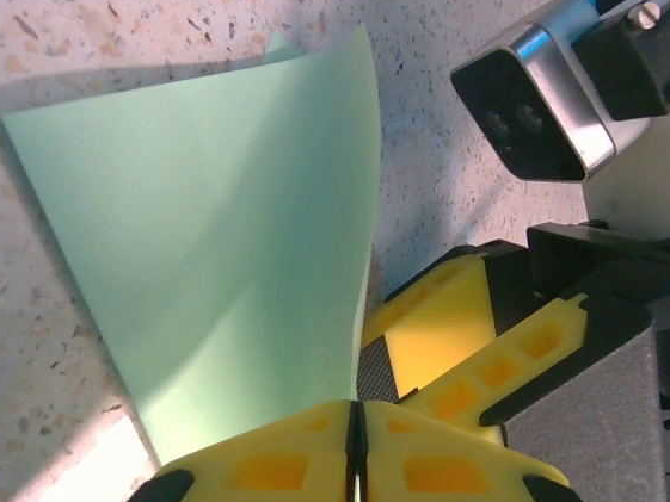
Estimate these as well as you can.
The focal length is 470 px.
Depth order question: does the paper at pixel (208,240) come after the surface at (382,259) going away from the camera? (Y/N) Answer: N.
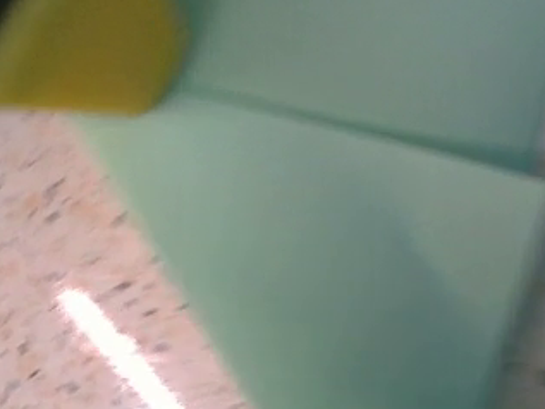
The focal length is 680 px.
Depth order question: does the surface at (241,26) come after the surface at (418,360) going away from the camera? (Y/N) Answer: Y.
